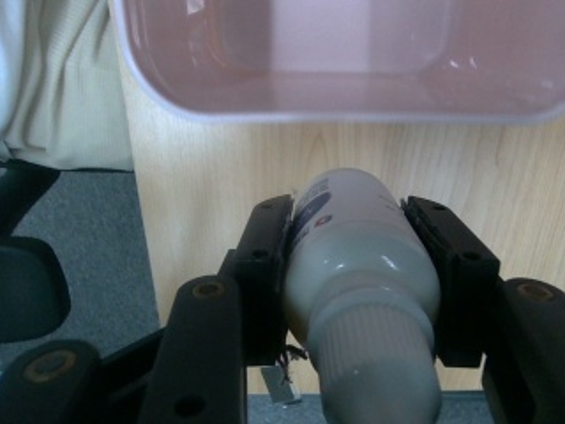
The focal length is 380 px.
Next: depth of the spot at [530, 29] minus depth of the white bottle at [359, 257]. Depth-wise, the spot at [530, 29] exceeds the white bottle at [359, 257] by 8.9 cm.
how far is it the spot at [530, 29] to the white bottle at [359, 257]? A string stretched from the spot at [530, 29] to the white bottle at [359, 257] would measure 15.9 cm.
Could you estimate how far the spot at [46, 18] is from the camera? From where the picture was taken, the spot at [46, 18] is about 25.8 cm away.
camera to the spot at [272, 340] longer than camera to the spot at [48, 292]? No.
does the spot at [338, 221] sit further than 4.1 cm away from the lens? Yes.
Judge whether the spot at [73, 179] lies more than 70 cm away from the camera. Yes.
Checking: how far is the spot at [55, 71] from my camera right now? As far as I can tell, the spot at [55, 71] is 27.5 cm from the camera.
